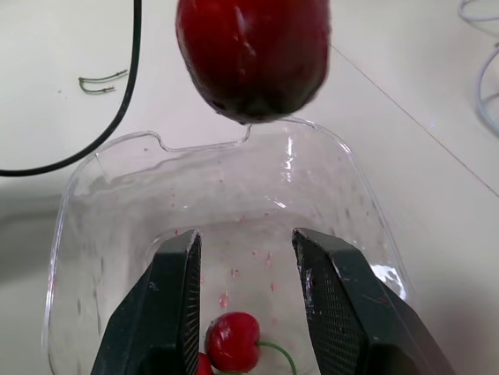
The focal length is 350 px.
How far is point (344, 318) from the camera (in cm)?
6.4
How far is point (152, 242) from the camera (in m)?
0.249
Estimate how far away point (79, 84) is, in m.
0.352
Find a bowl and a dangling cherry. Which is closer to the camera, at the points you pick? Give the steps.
Bowl: at (111, 255), depth ~ 24.5 cm
Dangling cherry: at (252, 54), depth ~ 5.8 cm
Comparison: 5.8 < 24.5
Closer to the camera: dangling cherry
